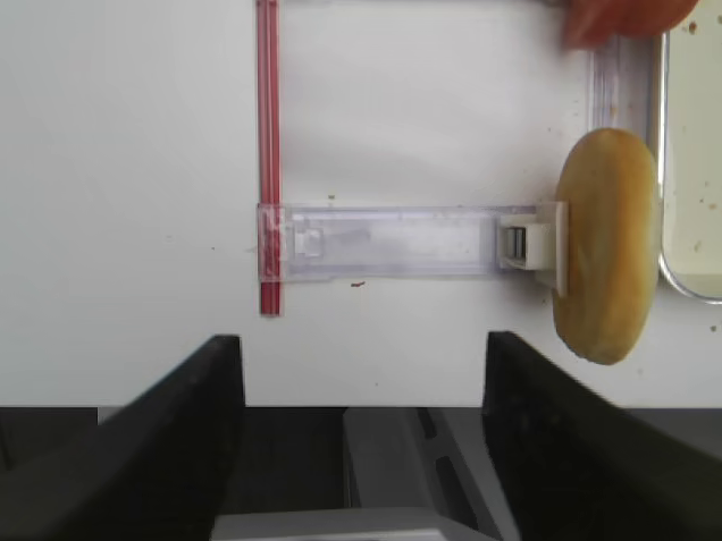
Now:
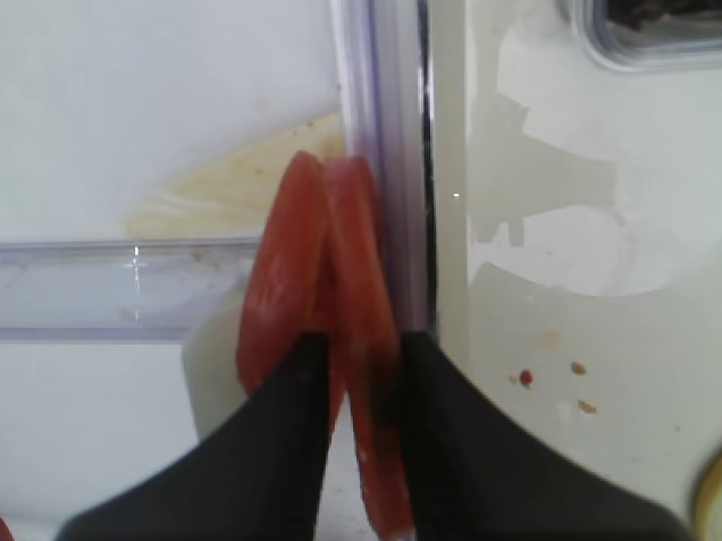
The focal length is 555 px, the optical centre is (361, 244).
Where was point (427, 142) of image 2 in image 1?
out of view
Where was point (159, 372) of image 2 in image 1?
[449, 31]
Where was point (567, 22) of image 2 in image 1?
out of view
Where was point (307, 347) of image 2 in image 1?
on the gripper
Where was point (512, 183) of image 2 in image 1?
out of view
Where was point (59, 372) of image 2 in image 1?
[374, 32]
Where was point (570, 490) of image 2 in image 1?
on the gripper
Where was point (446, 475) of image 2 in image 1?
on the gripper
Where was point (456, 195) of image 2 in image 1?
out of view
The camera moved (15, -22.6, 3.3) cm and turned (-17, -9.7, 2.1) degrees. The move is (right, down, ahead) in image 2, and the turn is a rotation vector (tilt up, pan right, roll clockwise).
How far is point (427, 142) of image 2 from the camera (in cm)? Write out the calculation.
Same point in image 1: out of view, so can't triangulate
Depth: about 14.9 cm
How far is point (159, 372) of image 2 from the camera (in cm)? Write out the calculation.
Same point in image 1: (449, 31)
Lens distortion: small
Corrected for the turn = (449, 31) rotated by (17, 9.7, -2.1) degrees = (563, -213)
Shift in y = -213 - 372 = -585 px
Pixels from centre = -213 - 244 = -457 px
Depth = (focal length * move down - pixels from centre * move ahead) / shift = (555 * (-22.6) - (-457) * 3.3) / (-585) = (-12543 - (-1508.1)) / (-585) = -11034.9 / (-585) = 18.9 cm
